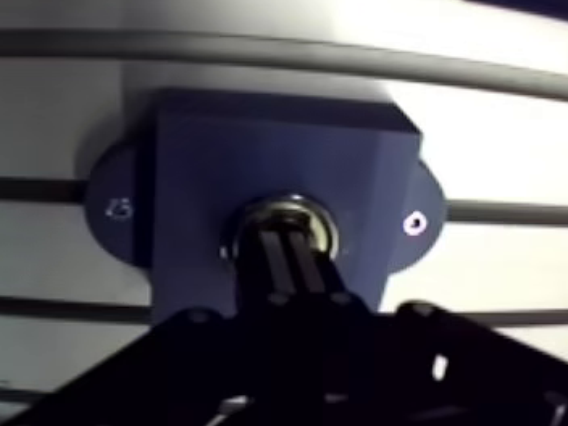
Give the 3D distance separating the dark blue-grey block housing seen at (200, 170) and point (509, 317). approx. 0.159 m
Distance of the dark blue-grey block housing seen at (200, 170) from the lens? approx. 0.169 m
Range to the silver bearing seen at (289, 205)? approx. 0.175 m
